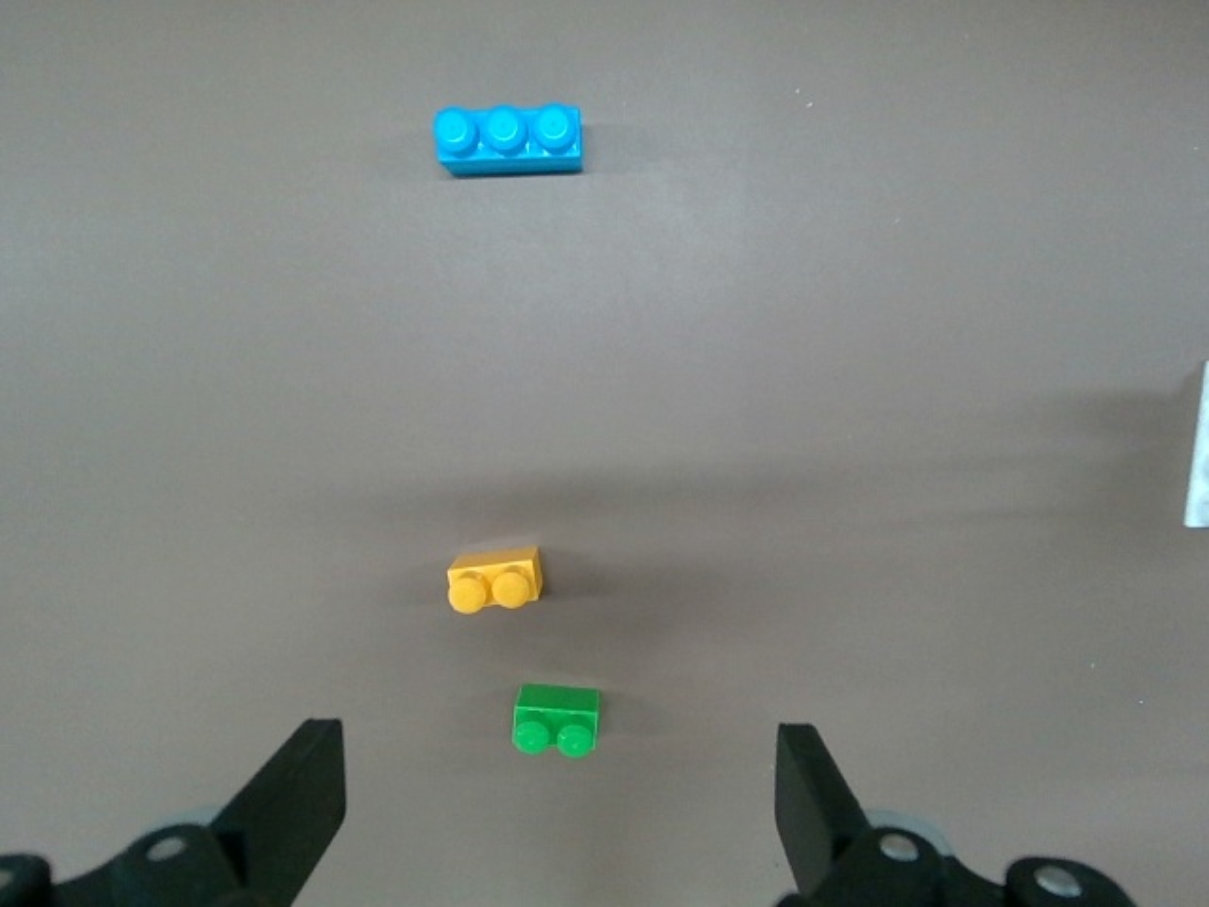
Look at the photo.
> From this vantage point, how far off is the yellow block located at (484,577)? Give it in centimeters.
about 52.4 cm
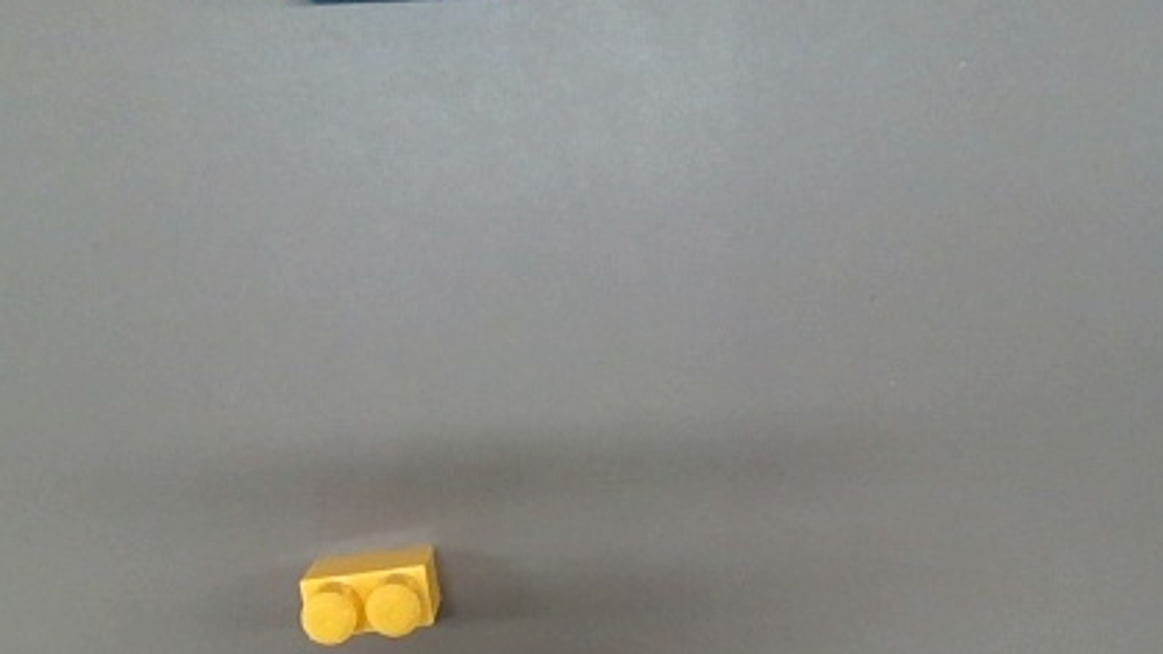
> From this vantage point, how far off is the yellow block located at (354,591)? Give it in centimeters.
about 52.4 cm
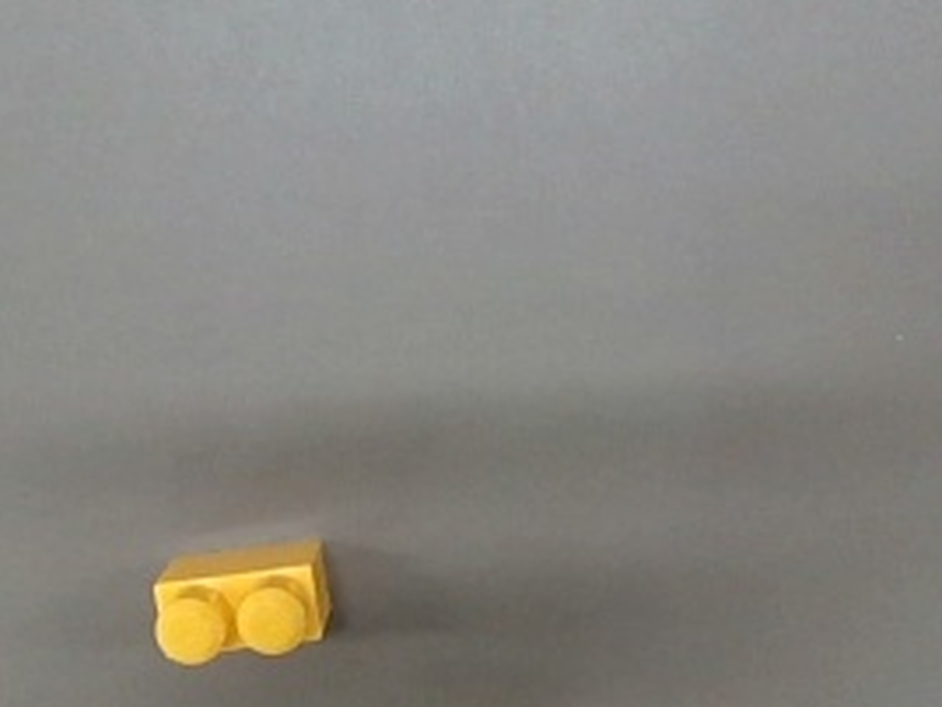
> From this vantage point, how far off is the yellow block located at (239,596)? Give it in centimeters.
about 52.8 cm
